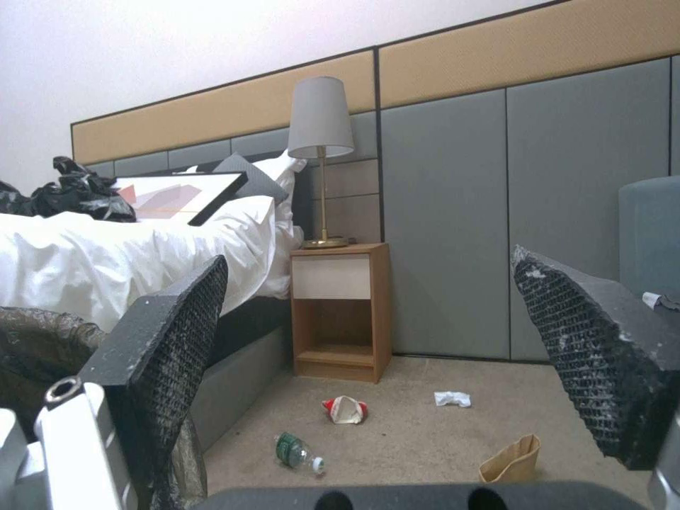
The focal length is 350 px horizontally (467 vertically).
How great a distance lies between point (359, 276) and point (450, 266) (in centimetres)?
41.5

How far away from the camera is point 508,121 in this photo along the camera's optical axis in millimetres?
1371

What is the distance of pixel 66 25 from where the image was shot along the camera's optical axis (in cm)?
244.6

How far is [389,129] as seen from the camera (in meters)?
1.548

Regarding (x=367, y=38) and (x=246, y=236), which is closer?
(x=246, y=236)

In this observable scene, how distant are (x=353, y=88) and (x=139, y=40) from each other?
1.566 m

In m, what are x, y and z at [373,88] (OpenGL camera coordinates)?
(0.149, 0.577, -1.601)

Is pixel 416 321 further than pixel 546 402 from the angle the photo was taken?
Yes

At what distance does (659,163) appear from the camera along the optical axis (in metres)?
1.232

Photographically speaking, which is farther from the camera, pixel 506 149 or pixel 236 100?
pixel 236 100

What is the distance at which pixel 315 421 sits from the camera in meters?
1.153

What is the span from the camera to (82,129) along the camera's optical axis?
230.2 cm

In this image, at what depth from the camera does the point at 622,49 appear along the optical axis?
4.136ft

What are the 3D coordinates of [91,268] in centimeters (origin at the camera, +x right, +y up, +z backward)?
(-53.7, -2.3, -73.7)

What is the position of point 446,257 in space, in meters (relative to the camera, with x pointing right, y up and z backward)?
(0.453, -0.009, -1.489)

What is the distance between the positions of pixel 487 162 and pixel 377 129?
491mm

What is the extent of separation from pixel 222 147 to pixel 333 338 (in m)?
1.019

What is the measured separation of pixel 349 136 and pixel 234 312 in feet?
2.520

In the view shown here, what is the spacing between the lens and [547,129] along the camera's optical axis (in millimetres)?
1327

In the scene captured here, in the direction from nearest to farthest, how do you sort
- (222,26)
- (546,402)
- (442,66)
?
(546,402), (442,66), (222,26)

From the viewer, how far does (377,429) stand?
107.6cm

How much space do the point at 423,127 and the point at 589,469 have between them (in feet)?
3.504

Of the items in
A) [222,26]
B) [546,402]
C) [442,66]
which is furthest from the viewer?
[222,26]
